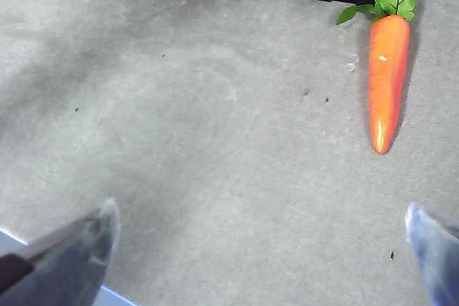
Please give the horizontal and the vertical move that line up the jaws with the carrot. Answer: 13.1 cm right and 3.4 cm up, then it's aligned.
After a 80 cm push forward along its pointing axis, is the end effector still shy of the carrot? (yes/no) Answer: No.
